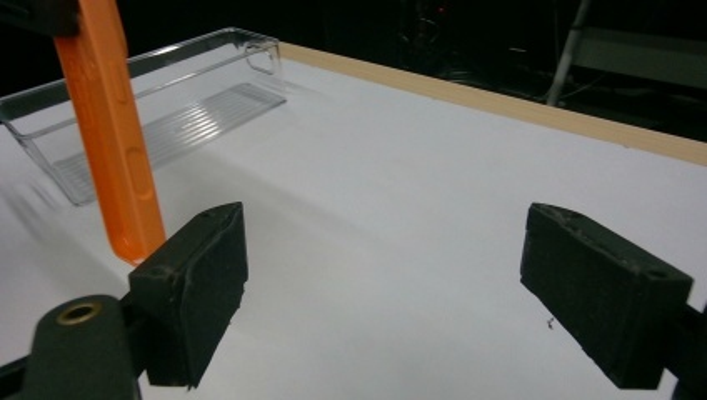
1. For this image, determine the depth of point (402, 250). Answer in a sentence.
The range from the camera to point (402, 250) is 0.262 m.
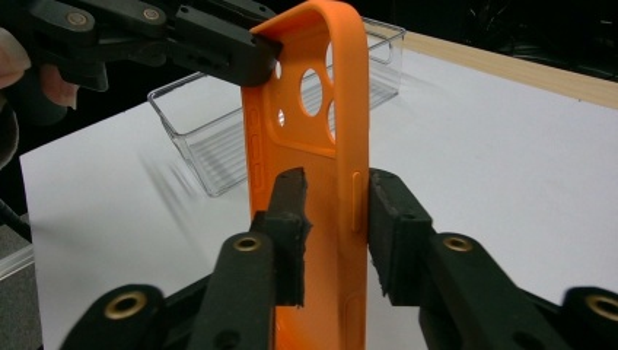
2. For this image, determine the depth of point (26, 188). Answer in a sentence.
The range from the camera to point (26, 188) is 0.340 m.
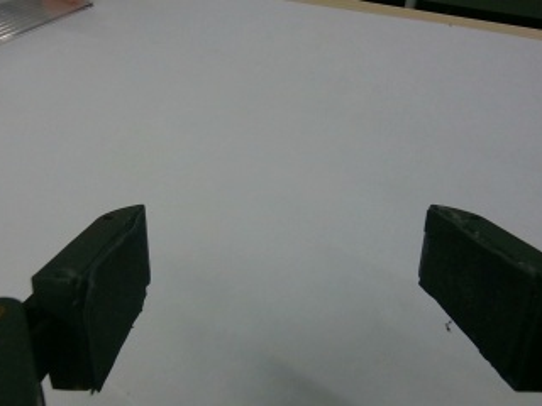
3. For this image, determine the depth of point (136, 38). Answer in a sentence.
The range from the camera to point (136, 38) is 0.334 m.
